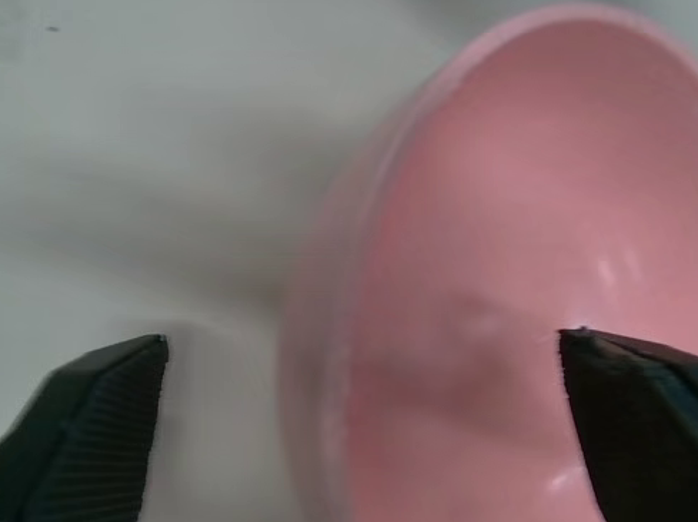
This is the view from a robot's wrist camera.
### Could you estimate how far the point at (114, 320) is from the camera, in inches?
4.2 in.

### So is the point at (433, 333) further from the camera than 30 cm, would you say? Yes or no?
No.

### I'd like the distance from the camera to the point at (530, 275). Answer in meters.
0.146 m.

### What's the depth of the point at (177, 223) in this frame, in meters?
0.115 m.

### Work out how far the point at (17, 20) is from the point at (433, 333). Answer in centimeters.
10.5 cm.

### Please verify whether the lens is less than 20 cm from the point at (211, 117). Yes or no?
Yes.

